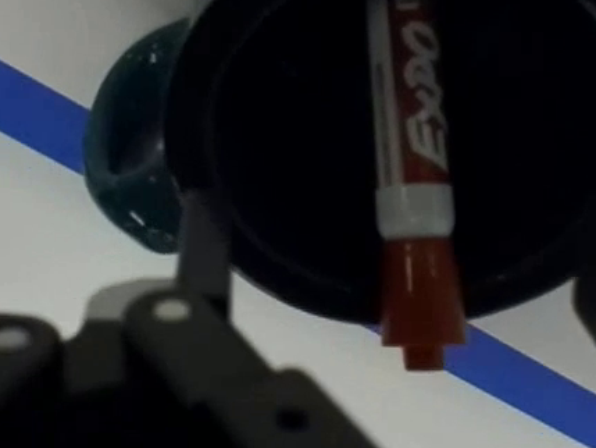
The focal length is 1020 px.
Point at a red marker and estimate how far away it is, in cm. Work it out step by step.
Location: (416, 213)
Edge pixels: (376, 163), (447, 160)
Span in the image = sqrt((447 - 376)^2 + (163 - 160)^2) = 71 px
Physical span ≈ 1.5 cm
Depth = focal length * physical span / span in the image = 1020 * 1.5 / 71 = 21.5 cm
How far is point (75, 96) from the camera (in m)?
0.313
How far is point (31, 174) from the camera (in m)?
0.331
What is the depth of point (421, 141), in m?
0.223
